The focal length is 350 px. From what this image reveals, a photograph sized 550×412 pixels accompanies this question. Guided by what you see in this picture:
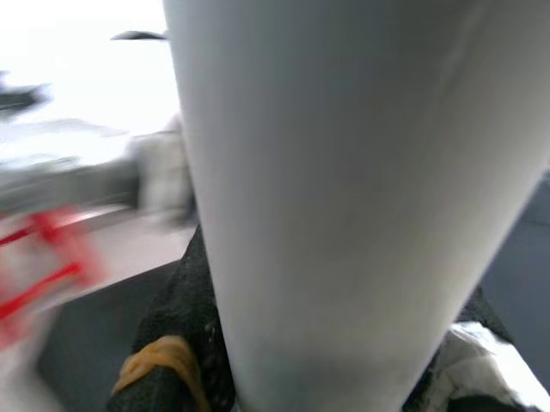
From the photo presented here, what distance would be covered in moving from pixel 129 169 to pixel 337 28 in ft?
0.563

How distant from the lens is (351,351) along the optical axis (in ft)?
0.203

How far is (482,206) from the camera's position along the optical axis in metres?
0.047

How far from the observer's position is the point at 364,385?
6.5 cm

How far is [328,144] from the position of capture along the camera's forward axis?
43mm

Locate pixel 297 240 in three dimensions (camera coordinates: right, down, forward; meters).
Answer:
(0.003, 0.006, 0.050)

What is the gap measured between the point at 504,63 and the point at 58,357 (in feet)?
0.980

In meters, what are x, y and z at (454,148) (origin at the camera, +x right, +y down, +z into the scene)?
(0.022, -0.006, 0.043)

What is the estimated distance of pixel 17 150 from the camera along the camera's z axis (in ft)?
0.591

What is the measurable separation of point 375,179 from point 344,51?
0.052 feet

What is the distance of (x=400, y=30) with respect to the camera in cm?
3.8

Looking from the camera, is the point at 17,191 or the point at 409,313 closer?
the point at 409,313

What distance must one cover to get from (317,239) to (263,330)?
0.024 meters

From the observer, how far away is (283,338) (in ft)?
0.204

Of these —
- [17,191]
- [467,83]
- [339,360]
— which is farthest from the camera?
[17,191]

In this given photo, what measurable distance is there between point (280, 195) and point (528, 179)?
3.5cm

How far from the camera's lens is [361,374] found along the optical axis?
0.065 m

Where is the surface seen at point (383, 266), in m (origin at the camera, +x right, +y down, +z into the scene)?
(0.015, 0.010, 0.050)

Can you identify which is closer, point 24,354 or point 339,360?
point 339,360

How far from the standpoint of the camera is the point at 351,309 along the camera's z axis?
56 millimetres

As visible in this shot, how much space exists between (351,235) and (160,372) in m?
0.042

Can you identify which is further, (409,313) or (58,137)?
(58,137)

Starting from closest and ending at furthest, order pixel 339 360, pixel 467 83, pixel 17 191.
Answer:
pixel 467 83 → pixel 339 360 → pixel 17 191
